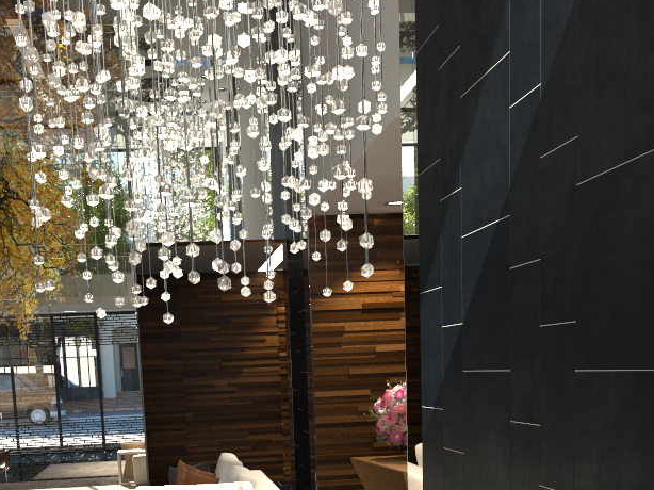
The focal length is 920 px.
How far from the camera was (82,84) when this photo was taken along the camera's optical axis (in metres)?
2.89

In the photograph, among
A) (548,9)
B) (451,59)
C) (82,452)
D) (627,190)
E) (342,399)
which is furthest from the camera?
(82,452)

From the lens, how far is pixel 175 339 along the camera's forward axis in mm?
12149

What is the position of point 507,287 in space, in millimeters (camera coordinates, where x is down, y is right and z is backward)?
(160, 667, -3545)

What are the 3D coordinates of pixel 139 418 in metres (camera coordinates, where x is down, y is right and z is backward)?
(1.68, -1.89, -9.10)

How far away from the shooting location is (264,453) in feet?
39.8

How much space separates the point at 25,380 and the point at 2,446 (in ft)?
2.29

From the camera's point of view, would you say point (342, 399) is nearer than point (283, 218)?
No

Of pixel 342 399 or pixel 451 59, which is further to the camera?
pixel 342 399

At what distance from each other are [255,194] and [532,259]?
981 mm

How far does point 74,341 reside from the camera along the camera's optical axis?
9.10 m

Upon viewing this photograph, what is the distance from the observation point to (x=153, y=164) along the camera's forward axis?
9461 millimetres

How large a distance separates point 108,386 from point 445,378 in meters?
5.60

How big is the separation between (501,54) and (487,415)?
1321 millimetres

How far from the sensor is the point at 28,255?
27.0ft

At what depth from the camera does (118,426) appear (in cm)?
905

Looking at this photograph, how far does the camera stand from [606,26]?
9.47ft

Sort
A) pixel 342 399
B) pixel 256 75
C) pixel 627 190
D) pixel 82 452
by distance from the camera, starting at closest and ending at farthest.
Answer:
pixel 627 190 < pixel 256 75 < pixel 342 399 < pixel 82 452

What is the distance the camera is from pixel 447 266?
14.0ft

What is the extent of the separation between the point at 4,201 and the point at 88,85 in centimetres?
577

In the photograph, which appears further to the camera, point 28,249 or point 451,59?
point 28,249

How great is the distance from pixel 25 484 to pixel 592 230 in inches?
292

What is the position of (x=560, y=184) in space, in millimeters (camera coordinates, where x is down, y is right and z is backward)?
(-172, 734, -3129)
